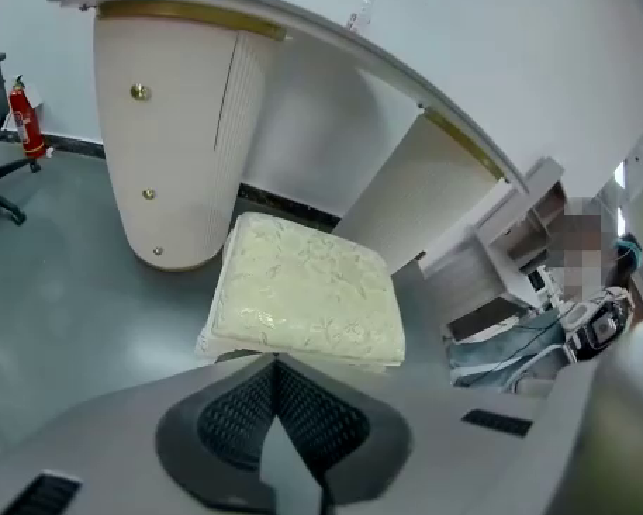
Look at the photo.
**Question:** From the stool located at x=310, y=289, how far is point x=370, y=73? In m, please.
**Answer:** 0.733

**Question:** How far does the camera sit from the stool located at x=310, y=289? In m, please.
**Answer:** 0.322

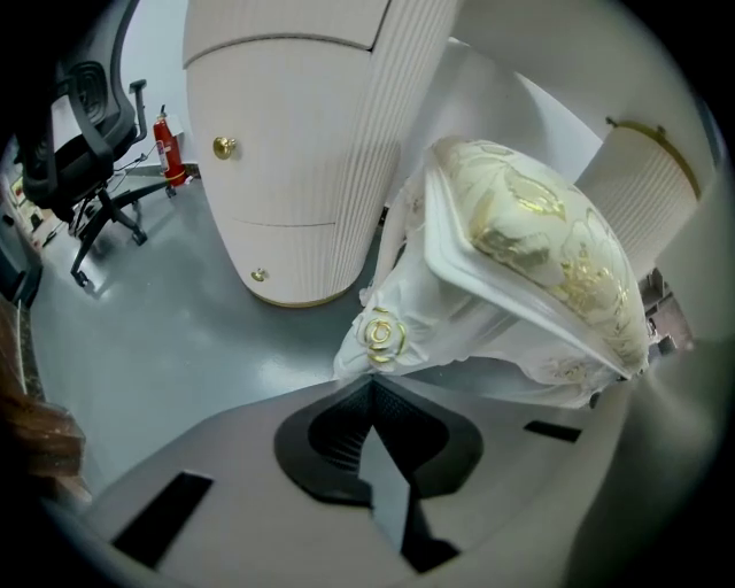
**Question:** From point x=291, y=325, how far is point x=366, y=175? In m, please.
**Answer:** 0.342

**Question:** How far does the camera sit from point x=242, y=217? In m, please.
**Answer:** 0.195

